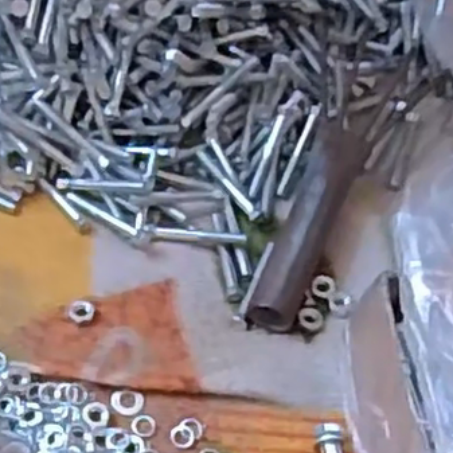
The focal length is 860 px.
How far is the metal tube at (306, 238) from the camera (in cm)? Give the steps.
Opposite edges: (350, 128), (263, 329)
Actual size ≈ 12.2 cm
Size in pixels = sqrt((350 - 263)^2 + (329 - 128)^2) = 219 px
Distance from the camera = focal length * actual size / size in pixels = 860 * 12.2 / 219 = 47.9 cm
